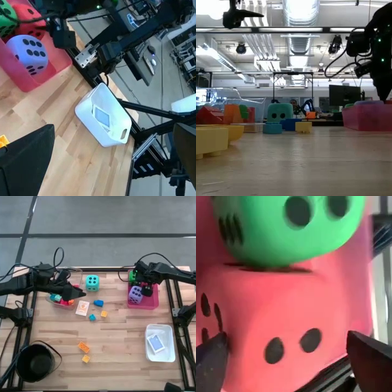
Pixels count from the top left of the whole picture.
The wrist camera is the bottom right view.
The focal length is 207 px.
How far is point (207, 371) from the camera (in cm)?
7.8
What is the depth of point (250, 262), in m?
0.124
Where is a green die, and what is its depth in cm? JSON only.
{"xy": [286, 224], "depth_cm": 10.5}
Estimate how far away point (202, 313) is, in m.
0.150
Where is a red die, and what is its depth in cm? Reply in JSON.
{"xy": [280, 333], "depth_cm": 11.0}
